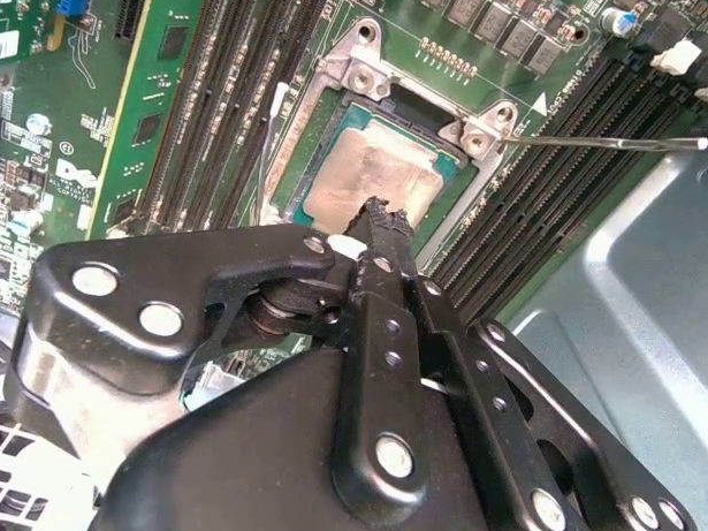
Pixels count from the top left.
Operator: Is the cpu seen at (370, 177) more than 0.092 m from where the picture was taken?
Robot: Yes.
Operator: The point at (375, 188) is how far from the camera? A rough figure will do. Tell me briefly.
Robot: The point at (375, 188) sits 0.17 m from the camera.
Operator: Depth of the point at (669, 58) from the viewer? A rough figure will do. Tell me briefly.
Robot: The depth of the point at (669, 58) is 0.14 m.
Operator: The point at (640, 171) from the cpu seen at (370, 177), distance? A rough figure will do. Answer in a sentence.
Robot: Going straight from the point at (640, 171) to the cpu seen at (370, 177) covers 0.10 m.
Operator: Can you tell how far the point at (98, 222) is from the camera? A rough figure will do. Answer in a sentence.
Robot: By my estimate, the point at (98, 222) is 0.15 m from the camera.
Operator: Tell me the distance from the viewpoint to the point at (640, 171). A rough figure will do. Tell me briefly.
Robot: The scene depth at the point at (640, 171) is 0.18 m.
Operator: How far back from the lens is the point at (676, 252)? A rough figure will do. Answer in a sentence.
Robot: The camera sees the point at (676, 252) at a depth of 0.16 m.
